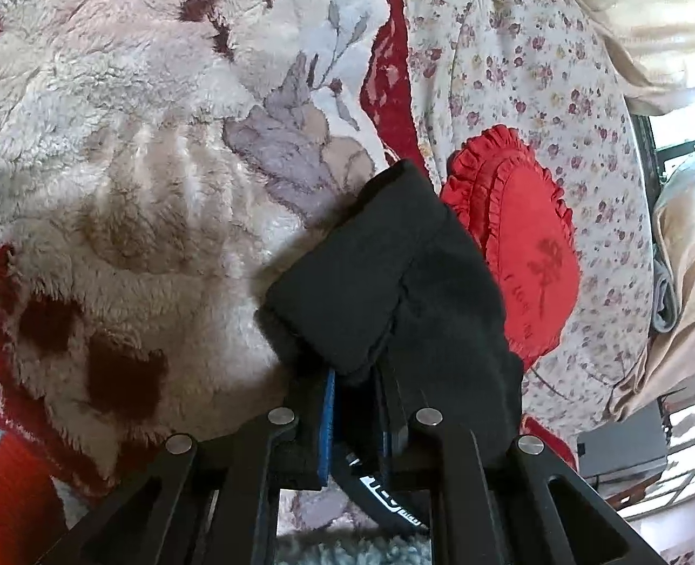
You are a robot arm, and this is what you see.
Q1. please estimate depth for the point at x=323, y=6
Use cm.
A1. About 16.0 cm from the camera.

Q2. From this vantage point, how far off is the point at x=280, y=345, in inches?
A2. 5.1 in, roughly.

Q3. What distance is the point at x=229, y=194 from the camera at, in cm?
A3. Close to 12.7 cm.

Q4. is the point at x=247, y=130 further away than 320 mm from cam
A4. No

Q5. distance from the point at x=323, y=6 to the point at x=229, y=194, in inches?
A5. roughly 5.9 in

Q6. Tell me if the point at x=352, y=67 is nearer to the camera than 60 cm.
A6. Yes

